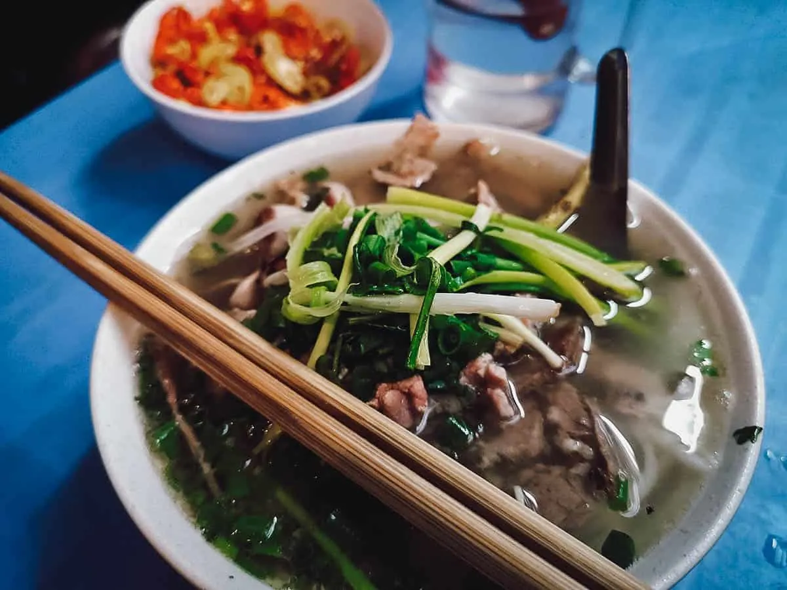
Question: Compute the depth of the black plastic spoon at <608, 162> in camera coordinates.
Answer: 0.287 m or so.

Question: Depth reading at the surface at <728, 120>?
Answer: It's about 0.369 m away.

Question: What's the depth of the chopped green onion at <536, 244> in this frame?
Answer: Maybe 0.267 m.

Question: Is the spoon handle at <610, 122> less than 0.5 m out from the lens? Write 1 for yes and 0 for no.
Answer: 1

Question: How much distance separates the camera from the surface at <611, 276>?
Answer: It's 0.272 m away.

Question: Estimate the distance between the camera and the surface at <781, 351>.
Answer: 0.291 m.

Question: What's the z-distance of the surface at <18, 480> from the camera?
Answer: That's 0.263 m.

